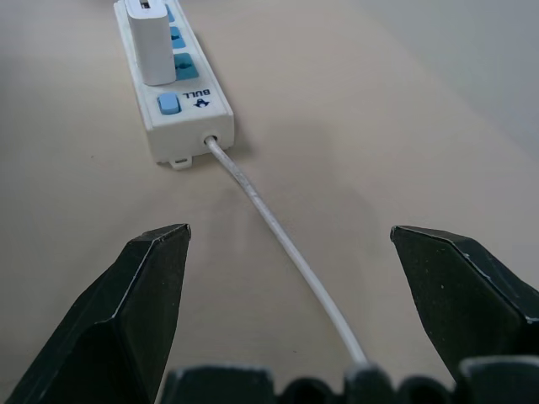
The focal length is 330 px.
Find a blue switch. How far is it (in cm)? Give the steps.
Location: (169, 105)
Edge pixels: (158, 106), (179, 101)
Apparent span = √((179 - 158)² + (106 - 101)²) = 22 px
Real span ≈ 1.4 cm
Distance = focal length × real span / apparent span = 330 × 1.4 / 22 = 21.0 cm
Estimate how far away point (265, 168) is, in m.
0.252
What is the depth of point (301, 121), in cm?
29.1
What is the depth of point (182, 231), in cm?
9.9
